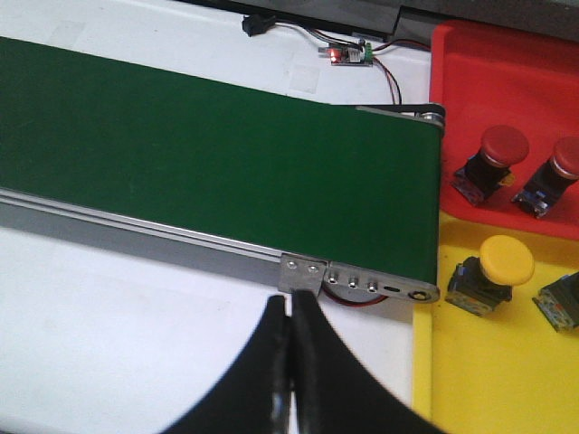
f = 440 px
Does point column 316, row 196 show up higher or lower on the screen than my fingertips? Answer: In the image, point column 316, row 196 appears higher than the fingertips.
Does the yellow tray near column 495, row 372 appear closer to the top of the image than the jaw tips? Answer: No.
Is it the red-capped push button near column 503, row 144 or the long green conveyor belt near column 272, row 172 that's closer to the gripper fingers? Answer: It's the long green conveyor belt.
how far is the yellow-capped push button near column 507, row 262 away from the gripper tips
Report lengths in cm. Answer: Roughly 25.0 centimetres.
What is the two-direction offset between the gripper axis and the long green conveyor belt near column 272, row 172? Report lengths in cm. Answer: The alignment correction needed for the long green conveyor belt near column 272, row 172 in gripper coordinates is 1.6 centimetres to the left and 2.7 centimetres down.
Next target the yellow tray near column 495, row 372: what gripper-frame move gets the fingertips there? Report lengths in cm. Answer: Go 15.7 centimetres to the right, 17.2 centimetres down and 18.4 centimetres forward.
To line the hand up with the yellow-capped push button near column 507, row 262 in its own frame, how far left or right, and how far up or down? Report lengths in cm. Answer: Aligning the claw with the yellow-capped push button near column 507, row 262 in the end effector's frame takes 15.1 centimetres to the right and 7.7 centimetres down.
